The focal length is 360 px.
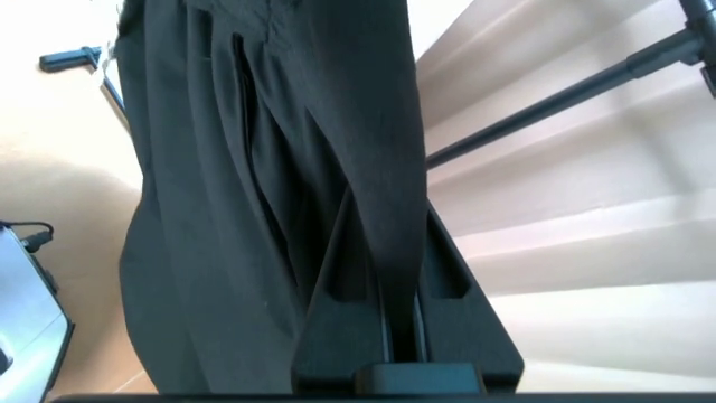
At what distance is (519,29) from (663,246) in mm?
402

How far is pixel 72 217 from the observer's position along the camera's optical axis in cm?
95.1

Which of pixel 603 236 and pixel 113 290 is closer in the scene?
pixel 603 236

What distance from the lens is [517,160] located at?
0.664m

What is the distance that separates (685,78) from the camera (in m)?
0.443

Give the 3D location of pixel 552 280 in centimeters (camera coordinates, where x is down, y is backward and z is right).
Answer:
(16.2, -71.8, 39.4)

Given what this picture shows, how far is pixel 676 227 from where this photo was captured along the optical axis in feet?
1.737

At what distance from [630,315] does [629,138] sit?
33.5cm

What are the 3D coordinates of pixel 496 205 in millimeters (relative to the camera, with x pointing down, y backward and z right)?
(12, -749, 292)

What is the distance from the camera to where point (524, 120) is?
0.392m

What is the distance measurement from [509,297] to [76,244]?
1.101m

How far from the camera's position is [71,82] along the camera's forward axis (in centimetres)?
101.0

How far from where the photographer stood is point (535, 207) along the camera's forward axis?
0.683 metres

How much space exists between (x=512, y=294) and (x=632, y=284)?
0.778 feet

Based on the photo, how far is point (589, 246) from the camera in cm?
63.6

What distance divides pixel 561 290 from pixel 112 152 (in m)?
1.199

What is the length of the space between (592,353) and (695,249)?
11.82 inches

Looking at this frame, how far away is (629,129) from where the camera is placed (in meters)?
0.511

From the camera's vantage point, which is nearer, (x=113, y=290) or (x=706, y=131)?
(x=706, y=131)

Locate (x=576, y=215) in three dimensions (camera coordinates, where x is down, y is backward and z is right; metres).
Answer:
(0.028, -0.626, 0.387)

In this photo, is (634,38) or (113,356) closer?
(634,38)
